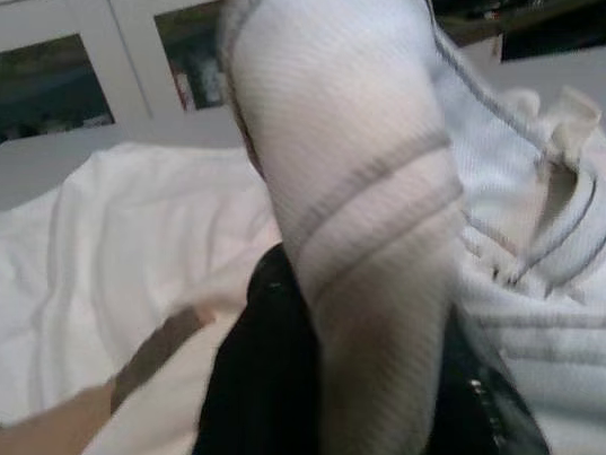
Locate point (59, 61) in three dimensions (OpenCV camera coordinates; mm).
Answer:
(-447, -304, 835)

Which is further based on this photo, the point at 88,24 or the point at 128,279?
the point at 88,24

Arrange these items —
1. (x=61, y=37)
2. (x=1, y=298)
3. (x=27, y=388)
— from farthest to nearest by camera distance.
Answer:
(x=61, y=37) → (x=1, y=298) → (x=27, y=388)

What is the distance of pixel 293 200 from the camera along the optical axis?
64mm

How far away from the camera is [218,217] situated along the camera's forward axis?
1.195 ft

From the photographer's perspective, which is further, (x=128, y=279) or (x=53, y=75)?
(x=53, y=75)

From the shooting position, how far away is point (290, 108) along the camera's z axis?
6.3 centimetres

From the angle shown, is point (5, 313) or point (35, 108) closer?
point (5, 313)

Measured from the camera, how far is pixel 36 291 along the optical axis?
0.319 meters

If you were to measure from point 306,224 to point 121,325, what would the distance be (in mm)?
255

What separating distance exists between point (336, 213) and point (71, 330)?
0.276 meters

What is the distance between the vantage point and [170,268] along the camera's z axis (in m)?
0.323

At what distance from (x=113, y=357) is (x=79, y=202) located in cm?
19.8

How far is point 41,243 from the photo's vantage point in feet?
1.214

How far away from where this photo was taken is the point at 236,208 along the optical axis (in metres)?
0.368

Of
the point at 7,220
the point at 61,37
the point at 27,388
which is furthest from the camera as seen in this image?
the point at 61,37

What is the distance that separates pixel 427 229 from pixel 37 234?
1.320 ft

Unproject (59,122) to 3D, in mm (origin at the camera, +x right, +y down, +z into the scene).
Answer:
(-541, -233, 1013)

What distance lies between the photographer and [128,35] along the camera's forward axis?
84.8 cm

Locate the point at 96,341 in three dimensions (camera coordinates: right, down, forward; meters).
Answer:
(-0.124, 0.069, 0.274)

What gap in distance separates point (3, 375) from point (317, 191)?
277mm

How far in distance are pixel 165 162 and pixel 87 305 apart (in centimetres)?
19.3

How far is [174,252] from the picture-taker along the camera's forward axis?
338 millimetres
